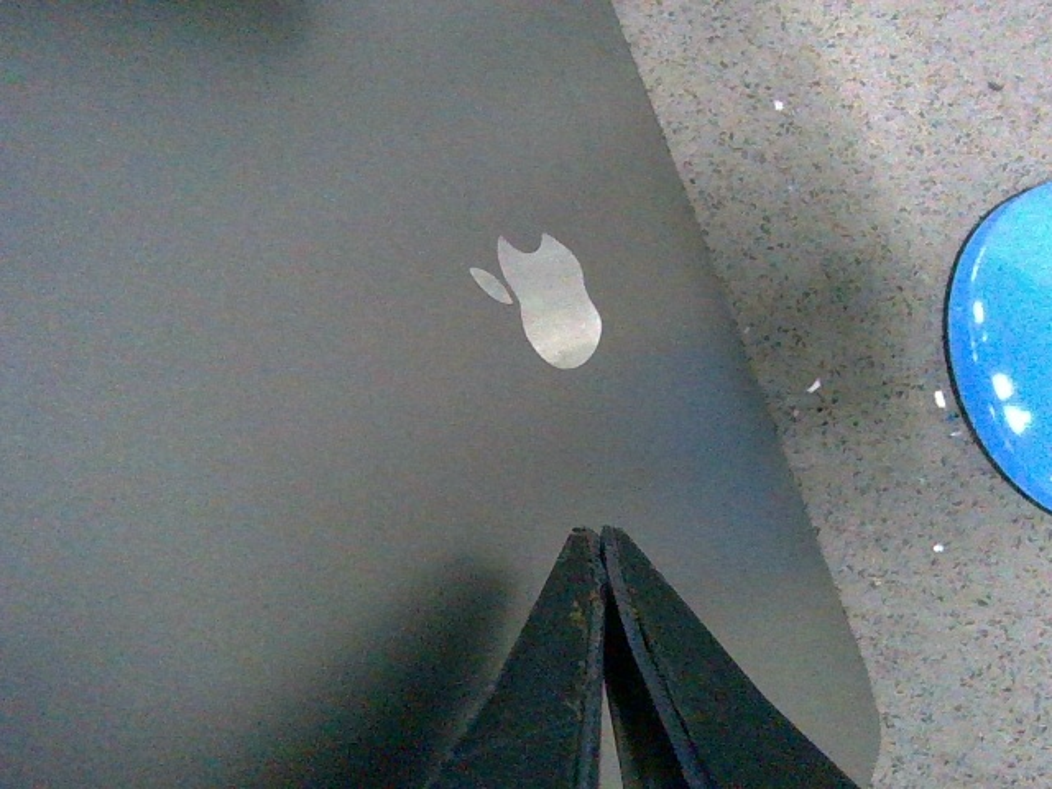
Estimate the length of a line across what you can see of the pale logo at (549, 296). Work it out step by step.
True size ~ 4.6 cm
Edges: (500, 239), (595, 350)
Size in pixels = sqrt((595 - 500)**2 + (350 - 239)**2) = 146 px
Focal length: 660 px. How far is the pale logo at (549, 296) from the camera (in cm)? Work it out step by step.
Depth = focal length * true size / size in pixels = 660 * 4.6 / 146 = 20.8 cm
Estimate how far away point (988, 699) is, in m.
0.225
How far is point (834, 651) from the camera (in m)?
0.211
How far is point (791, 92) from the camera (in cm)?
24.7
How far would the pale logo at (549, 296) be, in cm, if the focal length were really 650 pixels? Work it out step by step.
Depth = focal length * true size / size in pixels = 650 * 4.6 / 146 = 20.5 cm
